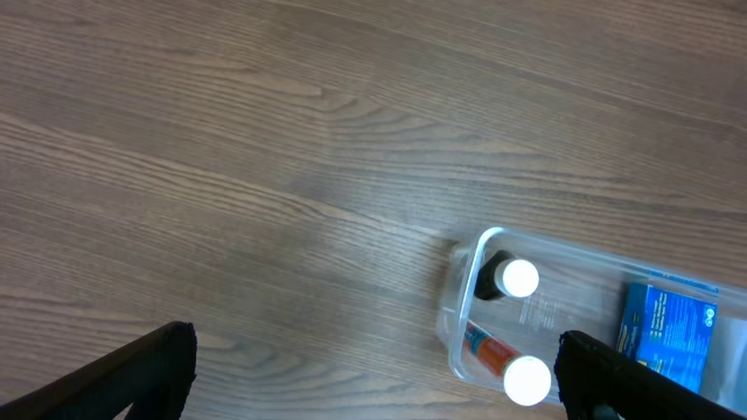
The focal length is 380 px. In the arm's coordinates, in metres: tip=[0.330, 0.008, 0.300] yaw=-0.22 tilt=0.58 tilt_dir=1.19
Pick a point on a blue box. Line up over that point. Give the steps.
Blue box: at (668, 319)
Where the gripper would land: (342, 275)
Offset right in the picture ≈ 0.337 m
Offset up in the picture ≈ -0.040 m
Picture right, in the arm's axes = (cos(yaw), sin(yaw)) = (cos(-0.22), sin(-0.22)) = (0.976, -0.218)
Picture up, in the arm's axes = (-sin(yaw), cos(yaw)) = (0.218, 0.976)
Move = offset right × picture right + offset up × picture up = 0.337 × (0.976, -0.218) + (-0.040) × (0.218, 0.976) = (0.320, -0.113) m
New position = tip + move = (0.330, 0.008) + (0.320, -0.113) = (0.650, -0.105) m
Distance to move = √(0.320² + (-0.113)²) = 0.339 m
Lined up before the move (within 0.02 m)? 0.339 ≥ 0.02, so no
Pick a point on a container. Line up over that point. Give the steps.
Container: at (577, 299)
Where the gripper would land: (342, 275)
Offset right in the picture ≈ 0.263 m
Offset up in the picture ≈ -0.024 m
Picture right, in the arm's axes = (cos(yaw), sin(yaw)) = (cos(-0.22), sin(-0.22)) = (0.976, -0.218)
Picture up, in the arm's axes = (-sin(yaw), cos(yaw)) = (0.218, 0.976)
Move = offset right × picture right + offset up × picture up = 0.263 × (0.976, -0.218) + (-0.024) × (0.218, 0.976) = (0.251, -0.081) m
New position = tip + move = (0.330, 0.008) + (0.251, -0.081) = (0.581, -0.073) m
Distance to move = √(0.251² + (-0.081)²) = 0.264 m
Lined up before the move (within 0.02 m)? 0.264 ≥ 0.02, so no
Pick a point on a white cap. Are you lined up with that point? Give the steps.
White cap: at (517, 275)
Where the gripper would land: (342, 275)
Offset right in the picture ≈ 0.137 m
Offset up in the picture ≈ 0.007 m
Picture right, in the arm's axes = (cos(yaw), sin(yaw)) = (cos(-0.22), sin(-0.22)) = (0.976, -0.218)
Picture up, in the arm's axes = (-sin(yaw), cos(yaw)) = (0.218, 0.976)
Move = offset right × picture right + offset up × picture up = 0.137 × (0.976, -0.218) + 0.007 × (0.218, 0.976) = (0.135, -0.023) m
New position = tip + move = (0.330, 0.008) + (0.135, -0.023) = (0.465, -0.015) m
Distance to move = √(0.135² + (-0.023)²) = 0.137 m
Lined up (within 0.02 m)? 0.137 ≥ 0.02, so no
